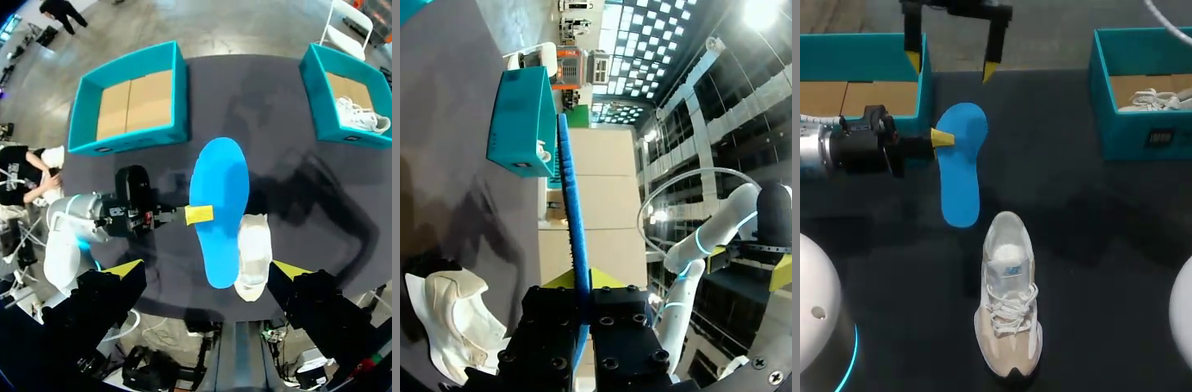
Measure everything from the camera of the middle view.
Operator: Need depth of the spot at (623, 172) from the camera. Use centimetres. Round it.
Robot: 267 cm
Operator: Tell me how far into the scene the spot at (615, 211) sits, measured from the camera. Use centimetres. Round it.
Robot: 248 cm
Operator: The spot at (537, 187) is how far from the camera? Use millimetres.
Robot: 1045 mm
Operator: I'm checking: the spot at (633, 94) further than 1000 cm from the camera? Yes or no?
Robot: no
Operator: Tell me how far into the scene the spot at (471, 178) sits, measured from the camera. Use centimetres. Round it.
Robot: 34 cm
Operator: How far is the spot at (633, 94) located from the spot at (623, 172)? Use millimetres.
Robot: 6671 mm
